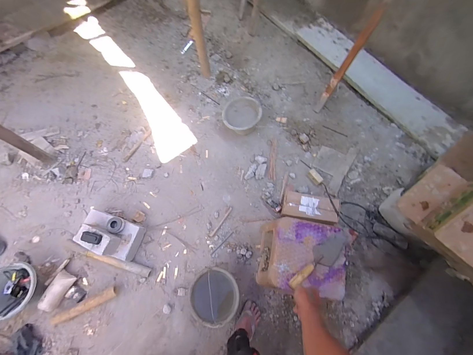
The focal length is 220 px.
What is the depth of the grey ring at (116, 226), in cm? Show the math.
Opposite edges: (106, 225), (124, 225)
True size ≈ 10.1 cm
Apparent size = 124 - 106 = 18 px
Distance = focal length · true size / apparent size = 220 · 10.1 / 18 = 123.4 cm
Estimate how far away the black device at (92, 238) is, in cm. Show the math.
Opposite edges: (81, 235), (101, 240)
True size ≈ 10.8 cm
Apparent size = √((101 - 81)² + (240 - 235)²) = 21 px
Distance = focal length · true size / apparent size = 220 · 10.8 / 21 = 113.1 cm
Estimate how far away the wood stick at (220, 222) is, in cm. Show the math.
Opposite edges: (232, 207), (209, 237)
True size ≈ 22.7 cm
Apparent size = √((232 - 209)² + (237 - 207)²) = 38 px
Distance = focal length · true size / apparent size = 220 · 22.7 / 38 = 131.4 cm
